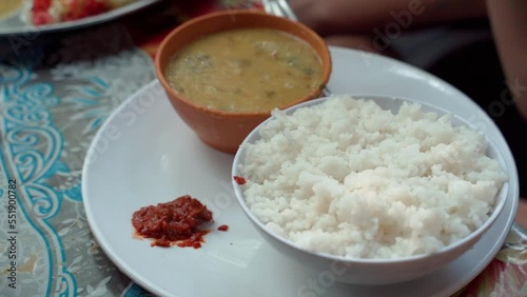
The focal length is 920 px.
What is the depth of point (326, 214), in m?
0.458
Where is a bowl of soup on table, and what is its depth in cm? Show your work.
Pixel: (238, 72)
Edge pixels: (164, 88), (329, 53)
Apparent span = √((329 − 164)² + (88 − 53)²) = 169 px
Physical span ≈ 10.8 cm
Distance from the camera = focal length × physical span / apparent span = 920 × 10.8 / 169 = 58.8 cm
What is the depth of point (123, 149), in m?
0.568
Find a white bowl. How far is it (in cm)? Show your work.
Pixel: (371, 265)
Edge pixels: (251, 221), (491, 223)
Apparent span = √((491 − 251)² + (223 − 221)²) = 240 px
Physical span ≈ 11.7 cm
Distance from the camera = focal length × physical span / apparent span = 920 × 11.7 / 240 = 44.9 cm
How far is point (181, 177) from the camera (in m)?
0.553
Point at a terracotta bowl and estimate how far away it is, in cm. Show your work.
Pixel: (222, 120)
Edge pixels: (180, 116), (292, 21)
Apparent span = √((292 − 180)² + (116 − 21)²) = 147 px
Physical span ≈ 8.9 cm
Distance from the camera = focal length × physical span / apparent span = 920 × 8.9 / 147 = 55.7 cm
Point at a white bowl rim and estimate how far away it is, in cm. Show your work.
Pixel: (372, 260)
Edge pixels: (231, 176), (505, 201)
Apparent span = √((505 − 231)² + (201 − 176)²) = 275 px
Physical span ≈ 13.8 cm
Distance from the camera = focal length × physical span / apparent span = 920 × 13.8 / 275 = 46.2 cm
